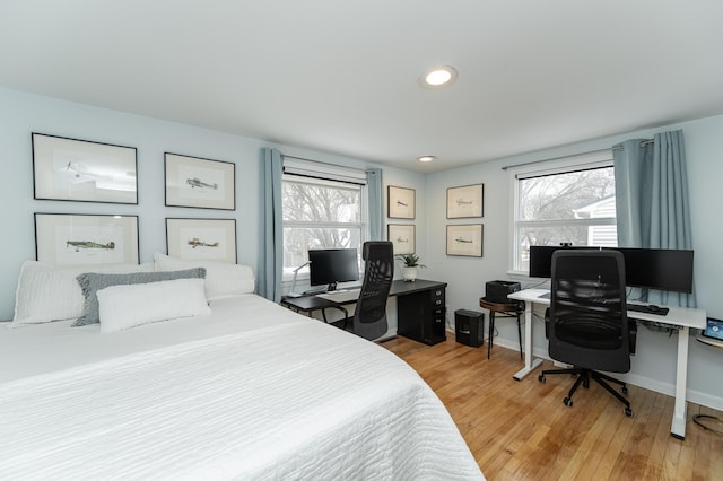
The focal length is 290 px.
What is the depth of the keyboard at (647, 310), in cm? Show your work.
Endpoints: (626, 305), (668, 311)
Real size: about 33.3 cm
Size in pixels = sqrt((668 - 626)^2 + (311 - 305)^2) = 42 px
Depth = focal length * real size / size in pixels = 290 * 33.3 / 42 = 229.9 cm
